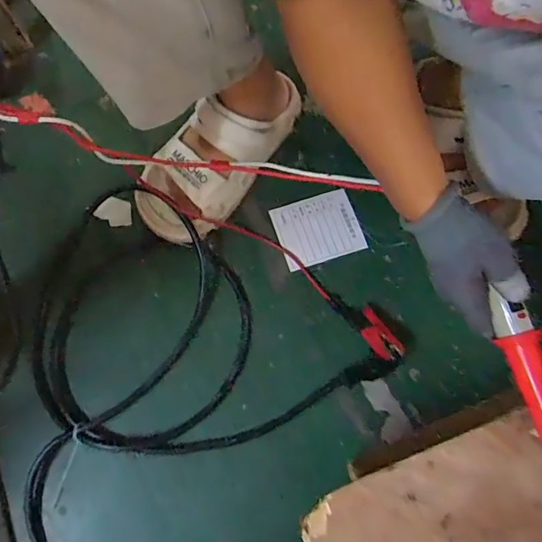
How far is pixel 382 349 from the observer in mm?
556

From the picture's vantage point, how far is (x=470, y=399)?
57.3 cm

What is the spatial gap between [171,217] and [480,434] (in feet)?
1.327

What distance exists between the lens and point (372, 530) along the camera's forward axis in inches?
16.15

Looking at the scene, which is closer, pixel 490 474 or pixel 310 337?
pixel 490 474

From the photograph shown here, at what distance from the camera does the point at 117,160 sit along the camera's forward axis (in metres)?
0.480

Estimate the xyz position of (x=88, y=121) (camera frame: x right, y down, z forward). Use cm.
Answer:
(-25.8, -21.2, 62.6)

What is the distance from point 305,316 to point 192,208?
19.7cm

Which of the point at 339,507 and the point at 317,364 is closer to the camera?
the point at 339,507

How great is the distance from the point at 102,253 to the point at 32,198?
4.74 inches

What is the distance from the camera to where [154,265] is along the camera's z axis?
0.610 meters

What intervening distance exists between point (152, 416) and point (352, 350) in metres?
0.252

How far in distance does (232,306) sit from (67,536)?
0.985 feet

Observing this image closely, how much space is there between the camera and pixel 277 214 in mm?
624

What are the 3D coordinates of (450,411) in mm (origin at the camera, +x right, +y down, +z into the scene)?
(213, 166, 573)

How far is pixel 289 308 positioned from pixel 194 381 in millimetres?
148

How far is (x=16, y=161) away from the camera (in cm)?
60.0

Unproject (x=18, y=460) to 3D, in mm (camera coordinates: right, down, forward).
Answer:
(-304, 227, 560)

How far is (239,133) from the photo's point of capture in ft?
1.787

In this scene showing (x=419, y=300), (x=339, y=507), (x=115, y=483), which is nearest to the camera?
(x=339, y=507)

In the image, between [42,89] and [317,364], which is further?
[42,89]

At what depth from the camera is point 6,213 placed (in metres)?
0.592

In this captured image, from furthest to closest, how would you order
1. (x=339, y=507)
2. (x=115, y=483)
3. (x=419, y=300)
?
(x=419, y=300) > (x=115, y=483) > (x=339, y=507)
